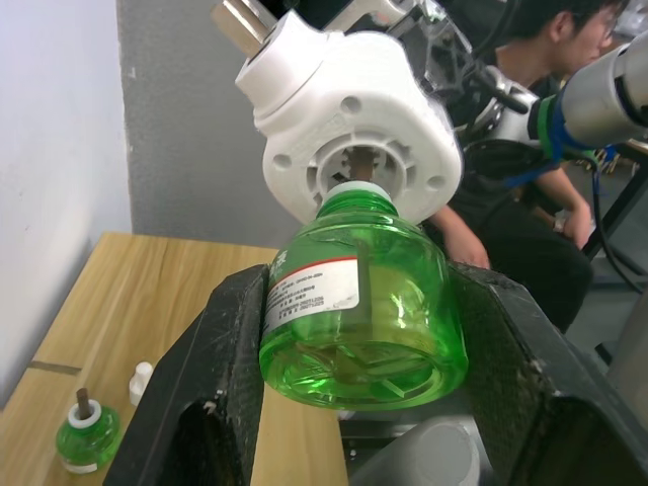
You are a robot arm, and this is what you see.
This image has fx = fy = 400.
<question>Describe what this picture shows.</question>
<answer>A gripper with dark fingers holds a green see-through bottle up against a round white device, with a wooden surface below and a person sitting in the background.</answer>
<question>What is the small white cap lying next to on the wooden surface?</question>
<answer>It is lying next to a small green bottle with a brown stick in its top.</answer>
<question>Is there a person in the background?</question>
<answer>Yes, there is.</answer>
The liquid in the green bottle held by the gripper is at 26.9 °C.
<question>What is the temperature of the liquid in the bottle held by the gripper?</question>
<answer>26.9 °C</answer>
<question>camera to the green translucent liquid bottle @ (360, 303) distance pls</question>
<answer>7.4 cm</answer>
